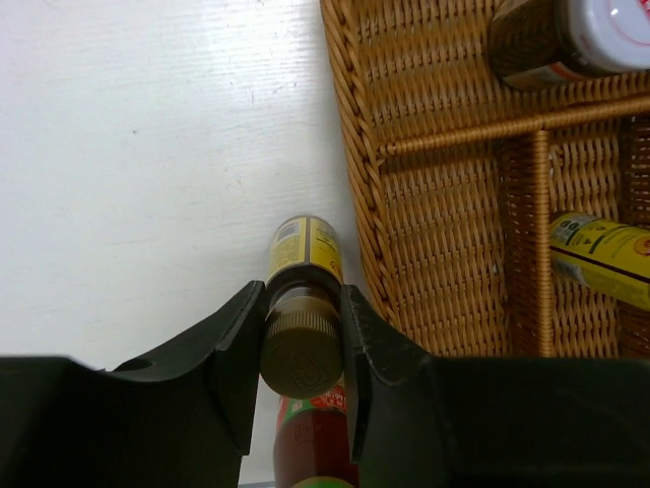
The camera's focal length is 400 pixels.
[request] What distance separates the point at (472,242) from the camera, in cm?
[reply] 28.5
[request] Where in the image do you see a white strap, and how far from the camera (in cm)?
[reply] No white strap in view.
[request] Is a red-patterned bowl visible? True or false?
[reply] False.
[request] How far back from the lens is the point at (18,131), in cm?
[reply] 26.2
